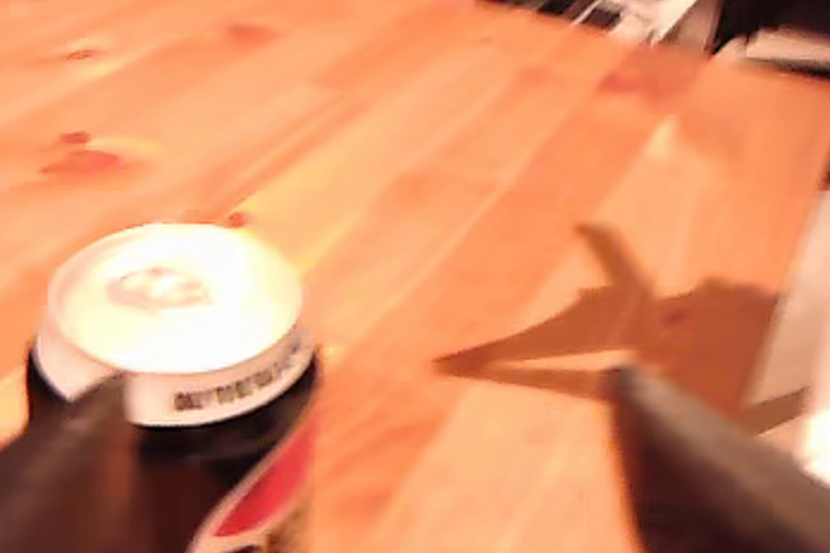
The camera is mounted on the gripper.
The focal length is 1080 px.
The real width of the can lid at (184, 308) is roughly 5.3 cm.
